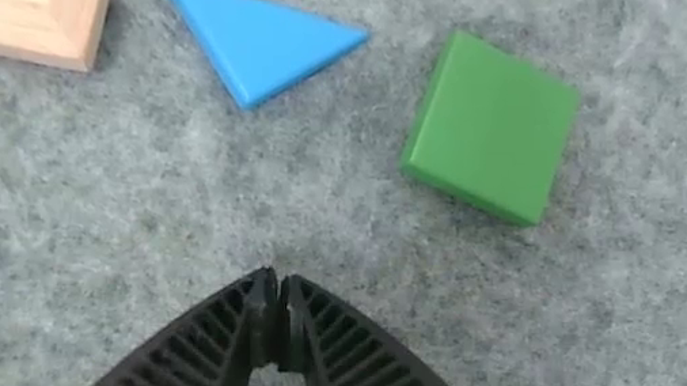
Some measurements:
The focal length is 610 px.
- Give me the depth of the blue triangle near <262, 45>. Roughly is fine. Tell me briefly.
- Roughly 14 cm from the viewpoint.
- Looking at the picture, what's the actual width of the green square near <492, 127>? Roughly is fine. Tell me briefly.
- Around 4 cm across.
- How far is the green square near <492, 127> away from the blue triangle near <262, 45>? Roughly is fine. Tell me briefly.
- Just about 6 cm.
